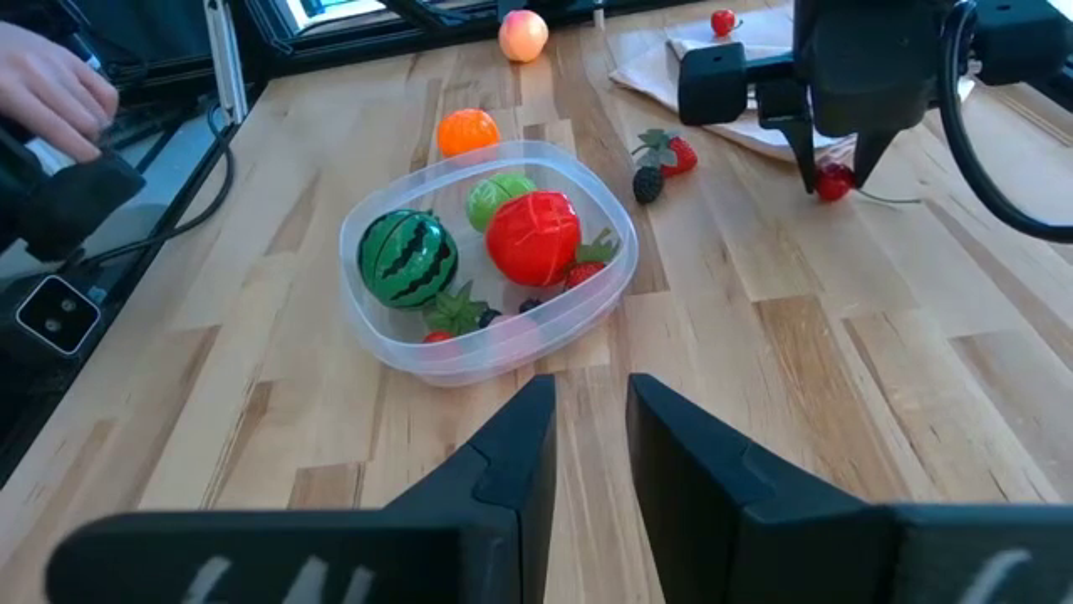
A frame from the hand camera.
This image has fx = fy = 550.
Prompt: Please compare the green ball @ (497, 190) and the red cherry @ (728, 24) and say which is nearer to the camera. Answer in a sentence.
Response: The green ball is closer.

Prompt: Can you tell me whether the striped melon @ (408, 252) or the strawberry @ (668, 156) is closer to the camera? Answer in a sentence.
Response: Pretty sure it's the striped melon.

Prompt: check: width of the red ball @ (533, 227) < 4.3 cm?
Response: no

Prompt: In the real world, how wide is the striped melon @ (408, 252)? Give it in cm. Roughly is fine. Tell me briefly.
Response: About 5 cm across.

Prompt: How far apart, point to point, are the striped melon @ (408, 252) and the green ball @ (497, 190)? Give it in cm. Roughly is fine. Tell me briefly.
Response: Around 8 cm.

